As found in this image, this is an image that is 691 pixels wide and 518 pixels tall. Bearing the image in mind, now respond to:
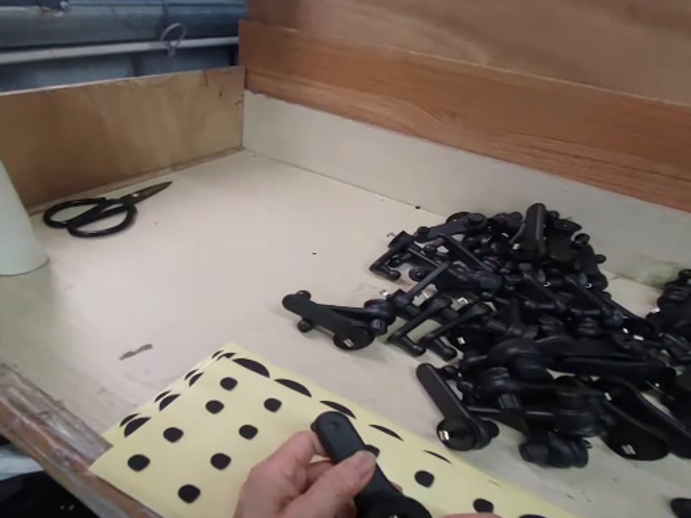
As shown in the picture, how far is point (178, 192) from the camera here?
0.590 meters

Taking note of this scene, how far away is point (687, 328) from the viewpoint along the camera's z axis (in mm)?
490

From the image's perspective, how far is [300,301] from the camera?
389mm

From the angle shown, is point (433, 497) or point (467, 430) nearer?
point (433, 497)

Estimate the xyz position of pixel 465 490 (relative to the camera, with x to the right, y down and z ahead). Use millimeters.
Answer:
(83, 213, 272)

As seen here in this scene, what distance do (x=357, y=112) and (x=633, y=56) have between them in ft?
1.031

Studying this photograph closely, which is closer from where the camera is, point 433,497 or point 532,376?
point 433,497

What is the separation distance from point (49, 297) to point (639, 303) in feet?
2.148

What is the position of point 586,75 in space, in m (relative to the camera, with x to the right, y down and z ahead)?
(0.242, -0.242, 0.486)

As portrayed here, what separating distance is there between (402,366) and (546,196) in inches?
14.34

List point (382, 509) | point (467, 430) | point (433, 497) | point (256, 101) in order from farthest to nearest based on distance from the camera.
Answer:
point (256, 101) → point (467, 430) → point (433, 497) → point (382, 509)

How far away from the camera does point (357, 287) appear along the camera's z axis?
1.564ft

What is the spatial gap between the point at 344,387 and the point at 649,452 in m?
0.237

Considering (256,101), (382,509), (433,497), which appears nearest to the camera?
(382,509)

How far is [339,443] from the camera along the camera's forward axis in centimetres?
23.8

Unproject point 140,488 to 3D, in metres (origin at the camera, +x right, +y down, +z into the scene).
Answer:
(-0.130, 0.193, 0.229)

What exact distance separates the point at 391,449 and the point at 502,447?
94 mm

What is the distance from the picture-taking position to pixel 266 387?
1.043ft

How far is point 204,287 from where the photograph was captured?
16.97 inches

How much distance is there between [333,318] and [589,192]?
38.9 centimetres

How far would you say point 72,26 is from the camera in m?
0.543

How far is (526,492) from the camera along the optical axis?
0.284 m

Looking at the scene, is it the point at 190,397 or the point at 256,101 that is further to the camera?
the point at 256,101
